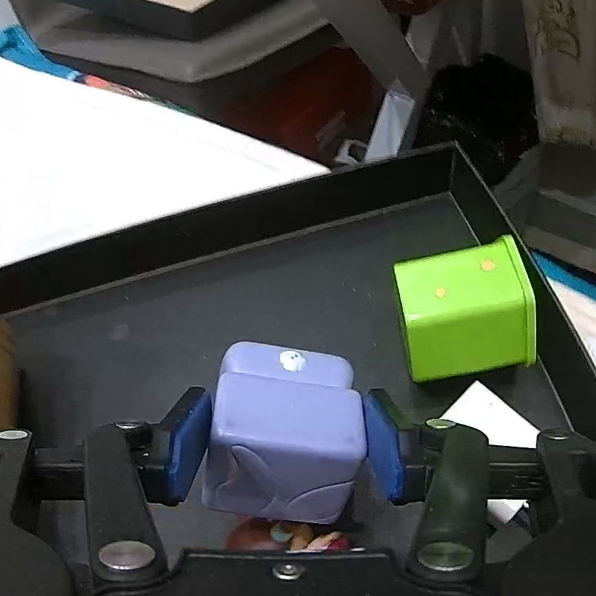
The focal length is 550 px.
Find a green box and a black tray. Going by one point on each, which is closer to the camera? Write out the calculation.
Green box: at (464, 304), depth ≈ 18.3 cm
Black tray: at (128, 318), depth ≈ 25.7 cm
Compare the depths: 18.3 < 25.7
Closer to the camera: green box
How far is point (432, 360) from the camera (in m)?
0.191
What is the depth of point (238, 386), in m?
0.127
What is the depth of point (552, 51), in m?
0.459
